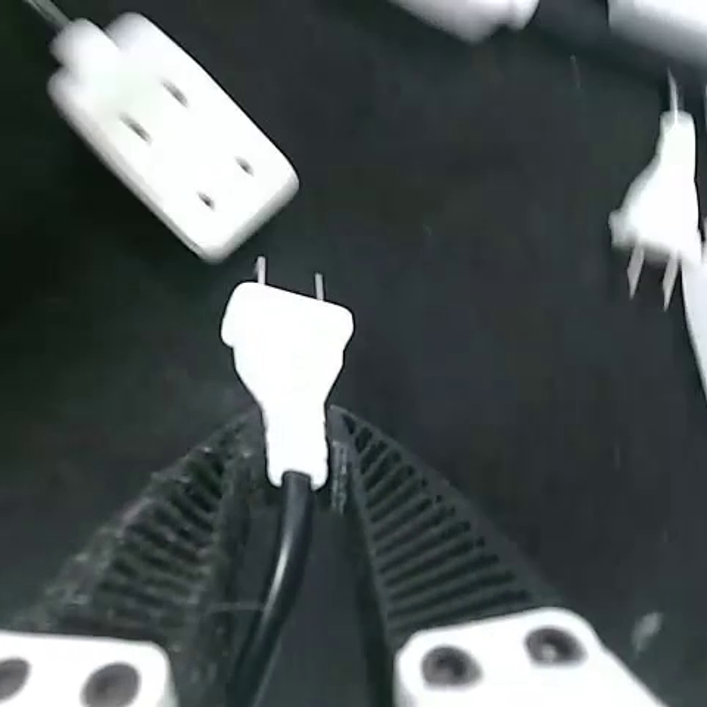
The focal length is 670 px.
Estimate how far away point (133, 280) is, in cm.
16.9
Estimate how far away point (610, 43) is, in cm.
19.6
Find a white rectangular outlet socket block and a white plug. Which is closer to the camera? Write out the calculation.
White rectangular outlet socket block: at (150, 111), depth ~ 15.1 cm
White plug: at (287, 338), depth ~ 12.2 cm
Comparison: 12.2 < 15.1
Answer: white plug
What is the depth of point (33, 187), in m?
0.162
